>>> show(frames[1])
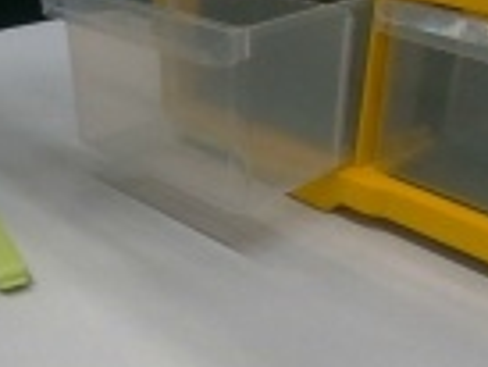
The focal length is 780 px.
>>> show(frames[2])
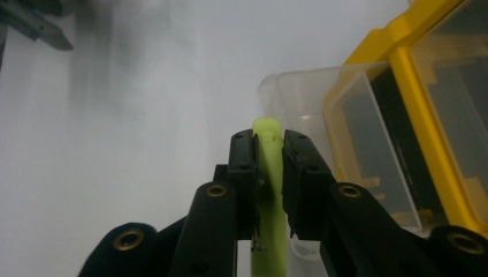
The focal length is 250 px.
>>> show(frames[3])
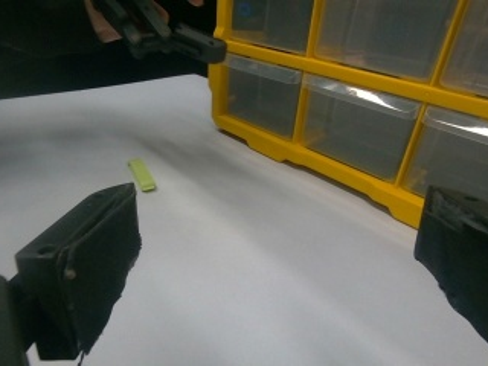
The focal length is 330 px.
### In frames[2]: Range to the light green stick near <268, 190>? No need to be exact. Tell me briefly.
9 cm.

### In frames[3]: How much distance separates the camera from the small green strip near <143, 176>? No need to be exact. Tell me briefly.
33 cm or so.

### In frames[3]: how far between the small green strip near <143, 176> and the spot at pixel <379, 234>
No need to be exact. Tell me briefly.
Estimated: 23 cm.

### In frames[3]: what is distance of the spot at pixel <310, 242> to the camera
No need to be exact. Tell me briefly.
27 cm, roughly.

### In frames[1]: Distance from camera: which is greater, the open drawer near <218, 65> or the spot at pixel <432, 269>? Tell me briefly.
I think the spot at pixel <432, 269>.

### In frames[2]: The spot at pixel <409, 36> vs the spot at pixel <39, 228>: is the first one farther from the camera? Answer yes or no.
no

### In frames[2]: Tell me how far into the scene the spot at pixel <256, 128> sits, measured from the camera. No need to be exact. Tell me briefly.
Approximately 9 cm.

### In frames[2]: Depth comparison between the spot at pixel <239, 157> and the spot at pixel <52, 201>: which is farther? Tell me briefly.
The spot at pixel <52, 201>, I'd say.

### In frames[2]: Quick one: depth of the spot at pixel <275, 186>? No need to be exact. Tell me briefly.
The spot at pixel <275, 186> sits about 9 cm away.

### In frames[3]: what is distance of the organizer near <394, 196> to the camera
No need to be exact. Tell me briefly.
About 30 cm.

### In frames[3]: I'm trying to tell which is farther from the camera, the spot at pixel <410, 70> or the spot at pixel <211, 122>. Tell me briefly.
The spot at pixel <211, 122> is further.

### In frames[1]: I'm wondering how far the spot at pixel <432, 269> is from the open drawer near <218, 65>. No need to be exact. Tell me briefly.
roughly 13 cm

